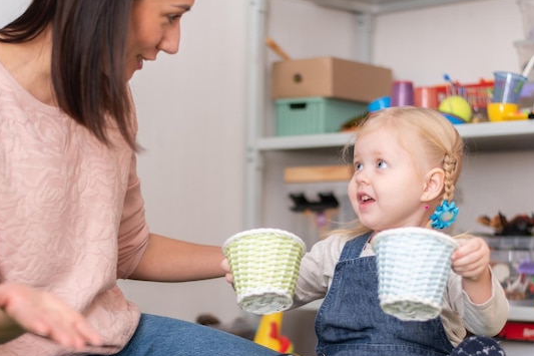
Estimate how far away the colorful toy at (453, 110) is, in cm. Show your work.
Edges: (438, 109), (471, 109)
True size ≈ 7.5 cm
Apparent size = 471 - 438 = 33 px
Focal length ≈ 990 px
Depth = focal length · true size / apparent size = 990 · 7.5 / 33 = 225.0 cm
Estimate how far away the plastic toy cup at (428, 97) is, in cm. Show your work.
Edges: (413, 97), (438, 97)
True size ≈ 6.0 cm
Apparent size = 438 - 413 = 25 px
Depth = focal length · true size / apparent size = 990 · 6.0 / 25 = 237.6 cm
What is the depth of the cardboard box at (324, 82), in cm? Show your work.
Edges: (271, 76), (392, 82)
True size ≈ 30.9 cm
Apparent size = √((392 - 271)² + (82 - 76)²) = 121 px
Depth = focal length · true size / apparent size = 990 · 30.9 / 121 = 252.8 cm
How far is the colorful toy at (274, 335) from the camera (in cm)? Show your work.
Edges: (279, 312), (279, 352)
True size ≈ 9.3 cm
Apparent size = 352 - 312 = 40 px
Depth = focal length · true size / apparent size = 990 · 9.3 / 40 = 230.2 cm
